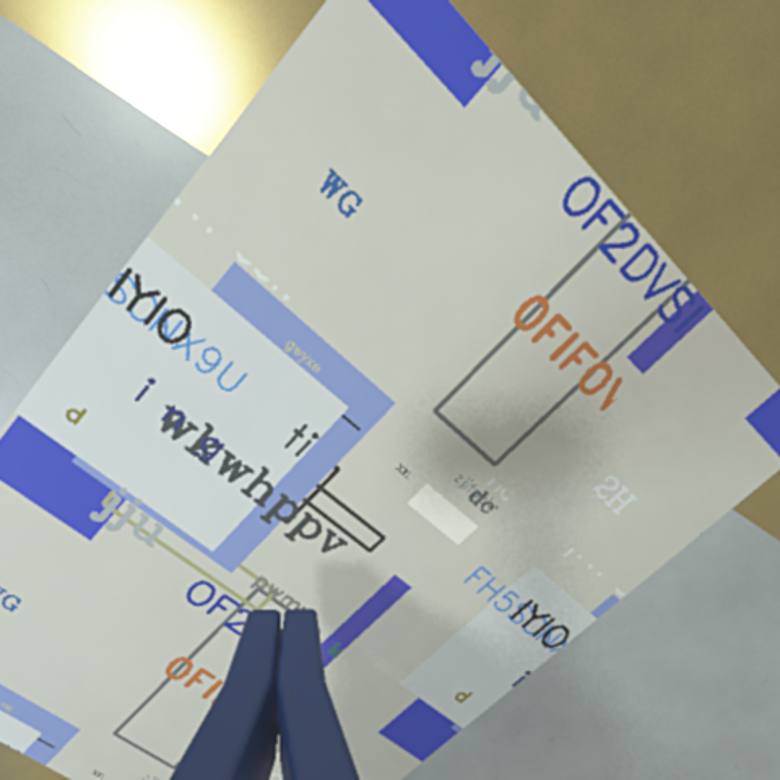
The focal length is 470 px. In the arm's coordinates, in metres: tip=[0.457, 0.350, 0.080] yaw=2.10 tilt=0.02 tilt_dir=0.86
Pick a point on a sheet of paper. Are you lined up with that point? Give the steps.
Sheet of paper: at (338, 428)
Where the gripper would land: (293, 532)
Error right in the image ≈ 0.016 m
Error up in the image ≈ 0.039 m
Image right, in the arm's axes = (cos(yaw), sin(yaw)) = (cos(2.10), sin(2.10)) = (-0.505, 0.863)
Image up, in the arm's axes = (-sin(yaw), cos(yaw)) = (-0.863, -0.505)
Move = error right * image right + error up * image up = 0.016 * (-0.505, 0.863) + 0.039 * (-0.863, -0.505) = (-0.042, -0.006) m
Target = tip + move = (0.457, 0.350) + (-0.042, -0.006) = (0.415, 0.344) m
Length of the move = sqrt((-0.042)^2 + (-0.006)^2) = 0.042 m
Lined up (within 0.02 m)? 0.042 >= 0.02, so no
